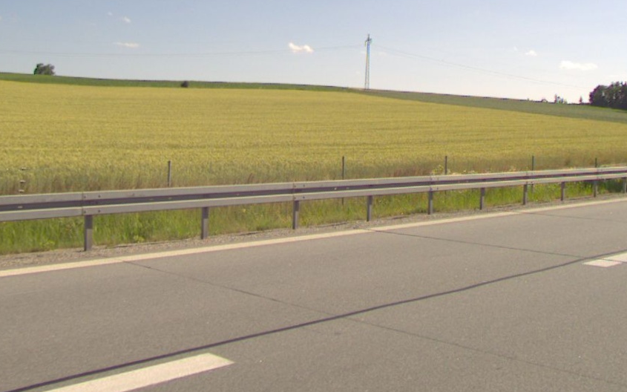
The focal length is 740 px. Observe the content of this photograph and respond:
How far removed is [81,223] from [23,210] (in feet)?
8.24

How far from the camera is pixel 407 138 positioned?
189 feet

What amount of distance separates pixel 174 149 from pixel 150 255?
29782mm

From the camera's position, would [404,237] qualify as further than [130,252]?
Yes

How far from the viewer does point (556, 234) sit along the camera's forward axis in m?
12.3

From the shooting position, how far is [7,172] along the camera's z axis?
2536 cm

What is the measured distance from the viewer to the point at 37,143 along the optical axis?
1380 inches

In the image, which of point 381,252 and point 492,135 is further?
point 492,135

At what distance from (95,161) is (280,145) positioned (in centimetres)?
1812

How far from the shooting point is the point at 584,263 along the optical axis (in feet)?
31.1

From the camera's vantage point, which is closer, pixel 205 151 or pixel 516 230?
pixel 516 230

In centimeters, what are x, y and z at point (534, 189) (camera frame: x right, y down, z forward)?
(635, -21, 2217)

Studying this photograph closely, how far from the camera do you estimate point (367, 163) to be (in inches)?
1542

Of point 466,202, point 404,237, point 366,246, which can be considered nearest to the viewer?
point 366,246

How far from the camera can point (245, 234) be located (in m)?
12.0

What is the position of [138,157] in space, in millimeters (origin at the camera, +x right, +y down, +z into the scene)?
(-7812, -1628, 32124)

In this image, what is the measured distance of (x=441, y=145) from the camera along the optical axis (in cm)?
5272

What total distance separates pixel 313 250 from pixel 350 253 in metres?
0.49

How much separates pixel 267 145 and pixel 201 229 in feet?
107

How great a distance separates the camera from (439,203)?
57.4 feet

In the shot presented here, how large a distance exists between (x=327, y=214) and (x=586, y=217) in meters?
5.08

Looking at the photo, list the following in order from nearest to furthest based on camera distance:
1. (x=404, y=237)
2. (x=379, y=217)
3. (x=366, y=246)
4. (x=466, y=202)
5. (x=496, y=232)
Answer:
(x=366, y=246) < (x=404, y=237) < (x=496, y=232) < (x=379, y=217) < (x=466, y=202)

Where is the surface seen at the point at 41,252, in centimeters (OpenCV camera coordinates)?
(-385, 76, 1015)
